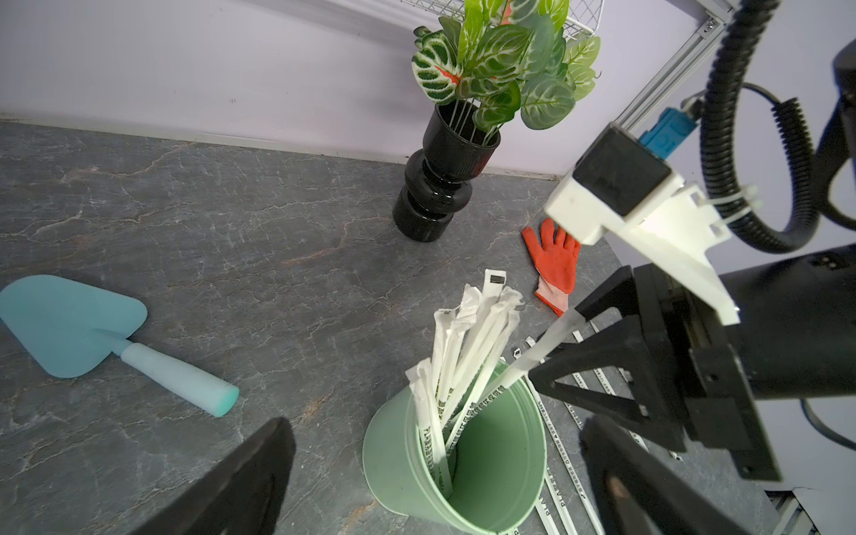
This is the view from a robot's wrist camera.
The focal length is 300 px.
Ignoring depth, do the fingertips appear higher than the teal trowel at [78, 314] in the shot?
no
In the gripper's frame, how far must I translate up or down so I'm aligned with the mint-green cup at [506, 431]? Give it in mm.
138 mm down
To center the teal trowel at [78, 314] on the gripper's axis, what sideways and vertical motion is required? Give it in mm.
320 mm left, 73 mm down
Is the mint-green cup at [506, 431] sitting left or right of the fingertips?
right
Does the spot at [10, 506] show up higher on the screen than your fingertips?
no
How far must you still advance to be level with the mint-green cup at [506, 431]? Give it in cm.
approx. 10.0 cm
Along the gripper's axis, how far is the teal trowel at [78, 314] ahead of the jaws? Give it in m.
approx. 0.161 m
